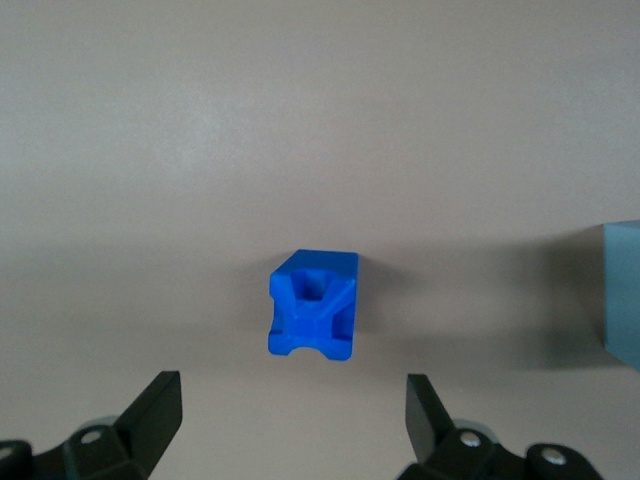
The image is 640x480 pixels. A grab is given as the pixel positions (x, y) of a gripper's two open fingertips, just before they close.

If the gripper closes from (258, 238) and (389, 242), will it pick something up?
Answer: No

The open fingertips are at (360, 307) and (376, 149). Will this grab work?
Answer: No

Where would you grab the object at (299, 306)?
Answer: [[257, 300], [374, 311]]

